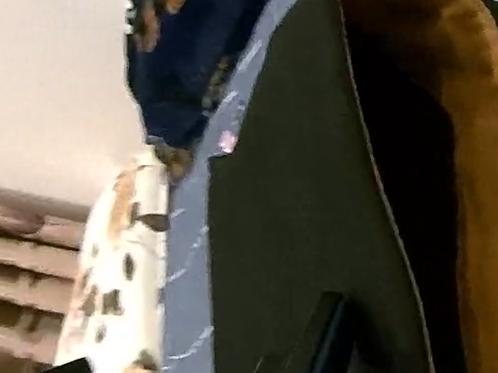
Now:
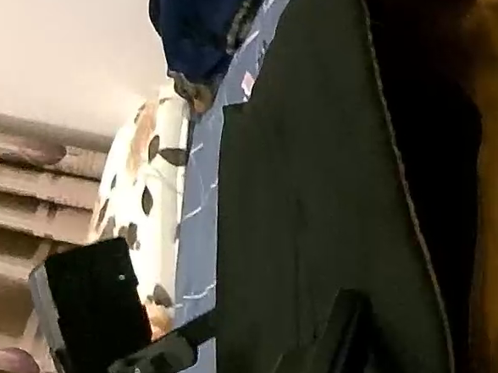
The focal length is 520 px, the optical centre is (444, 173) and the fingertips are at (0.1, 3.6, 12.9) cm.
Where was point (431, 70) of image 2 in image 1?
[403, 84]
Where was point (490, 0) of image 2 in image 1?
[452, 12]
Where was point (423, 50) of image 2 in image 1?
[397, 62]
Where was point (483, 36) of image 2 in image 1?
[447, 46]
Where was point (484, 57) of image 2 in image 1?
[450, 63]
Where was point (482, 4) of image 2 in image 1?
[445, 17]
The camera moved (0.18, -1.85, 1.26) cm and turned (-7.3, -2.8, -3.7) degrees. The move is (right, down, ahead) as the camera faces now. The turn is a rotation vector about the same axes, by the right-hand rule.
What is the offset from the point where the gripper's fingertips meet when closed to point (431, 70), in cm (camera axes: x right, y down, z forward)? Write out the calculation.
In image 1: (403, 84)
Lens distortion: small
Corrected for the turn = (403, 84) rotated by (7.3, 2.8, 3.7) degrees = (436, 13)
Parallax in y = 13 − 70 = -57 px
Pixels from centre = 13 − 173 = -160 px
Depth = (focal length × move down − pixels from centre × move ahead) / parallax = (520 × (-1.85) − (-160) × 1.26) / (-57) = (-962 − (-201.6)) / (-57) = -760.4 / (-57) = 13.3 cm
Right of the camera = (x − centre x) × depth / focal length = (431 − 444) × 13.3 / 520 = -0.3 cm
Down from the camera = (y − centre y) × depth / focal length = (70 − 173) × 13.3 / 520 = -2.6 cm
From the fingertips = (right, down, depth) − fingertips = (-0.3, -2.6, 13.3) − (0.1, 3.6, 12.9) = (-0.4, -6.2, 0.4) cm
Between the fingers? no
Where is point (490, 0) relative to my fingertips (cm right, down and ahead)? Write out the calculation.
In image 1: (452, 12)
Lens distortion: small
Corrected for the turn = (452, 12) rotated by (7.3, 2.8, 3.7) degrees = (492, -63)
Parallax in y = -63 − 0 = -63 px
Pixels from centre = -63 − 173 = -236 px
Depth = (focal length × move down − pixels from centre × move ahead) / parallax = (520 × (-1.85) − (-236) × 1.26) / (-63) = (-962 − (-297.36)) / (-63) = -664.64 / (-63) = 10.5 cm
Right of the camera ≈ 1.0 cm
Down from the camera ≈ -3.7 cm
From the fingertips = (right, down, depth) − fingertips = (1.0, -3.7, 10.5) − (0.1, 3.6, 12.9) = (0.9, -7.3, -2.4) cm
Between the fingers? no
